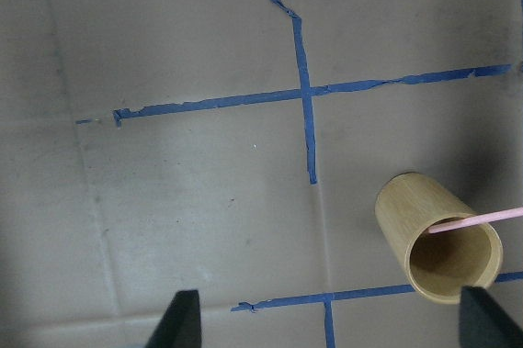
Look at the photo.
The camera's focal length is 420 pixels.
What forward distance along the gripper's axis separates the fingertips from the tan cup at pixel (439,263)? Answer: I'd say 25.2 centimetres.
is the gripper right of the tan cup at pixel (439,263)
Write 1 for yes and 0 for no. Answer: 0
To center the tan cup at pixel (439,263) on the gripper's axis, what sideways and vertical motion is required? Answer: Go 12.9 centimetres right and 8.3 centimetres down.
